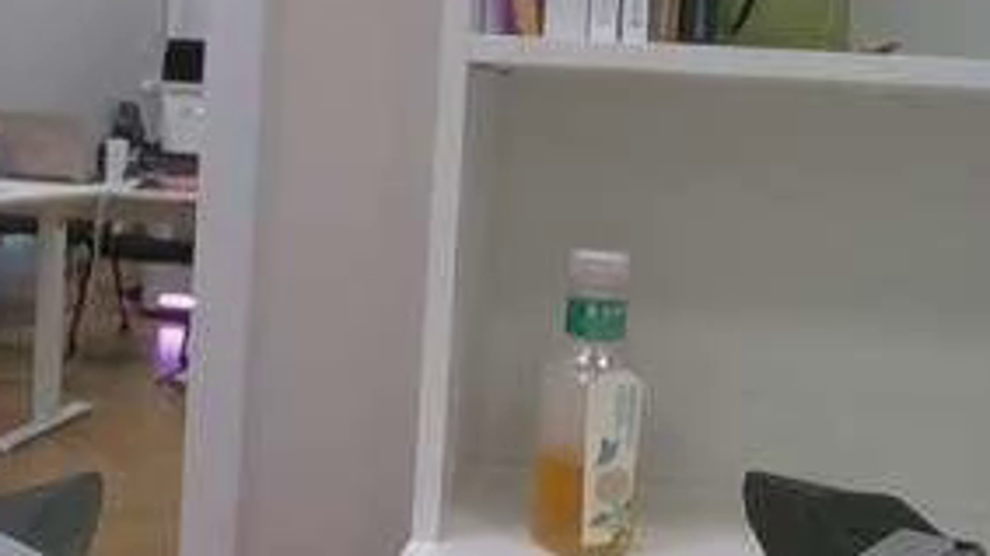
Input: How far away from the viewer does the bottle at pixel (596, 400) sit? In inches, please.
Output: 35.6 inches from the camera.
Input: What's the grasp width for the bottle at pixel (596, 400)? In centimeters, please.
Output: About 6.9 centimeters.
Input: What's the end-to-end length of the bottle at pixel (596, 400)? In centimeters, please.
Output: I'd guess 20.1 centimeters.
